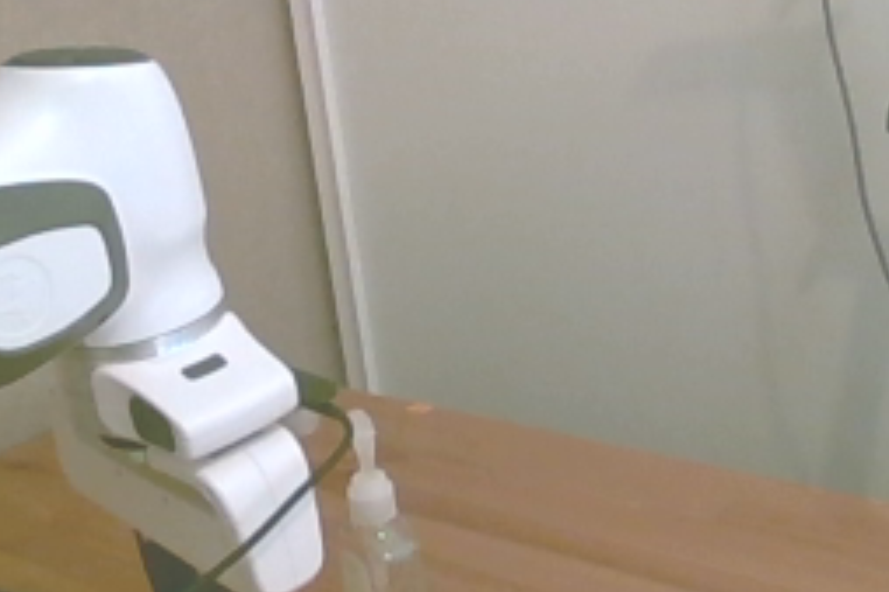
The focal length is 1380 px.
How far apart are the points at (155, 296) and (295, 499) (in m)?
0.11
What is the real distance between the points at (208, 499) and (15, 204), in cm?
17.3
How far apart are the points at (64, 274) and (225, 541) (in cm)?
15.3
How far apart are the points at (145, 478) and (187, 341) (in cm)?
8.9
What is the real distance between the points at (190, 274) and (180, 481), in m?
0.10
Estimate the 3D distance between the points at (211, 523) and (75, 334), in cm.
12.1
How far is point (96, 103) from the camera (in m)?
0.60
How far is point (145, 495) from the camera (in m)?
0.69
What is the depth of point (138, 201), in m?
0.62
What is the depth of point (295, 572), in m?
0.63
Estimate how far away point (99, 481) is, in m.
0.74
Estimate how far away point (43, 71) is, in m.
0.60
